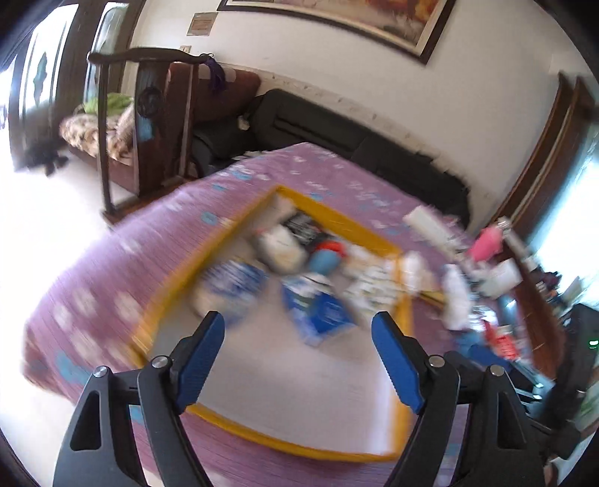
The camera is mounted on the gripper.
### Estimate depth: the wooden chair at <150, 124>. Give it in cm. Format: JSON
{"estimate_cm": 53.9}

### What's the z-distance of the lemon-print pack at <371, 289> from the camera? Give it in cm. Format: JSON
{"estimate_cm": 26.8}

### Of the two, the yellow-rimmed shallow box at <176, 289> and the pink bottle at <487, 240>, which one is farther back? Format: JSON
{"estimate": "pink bottle"}

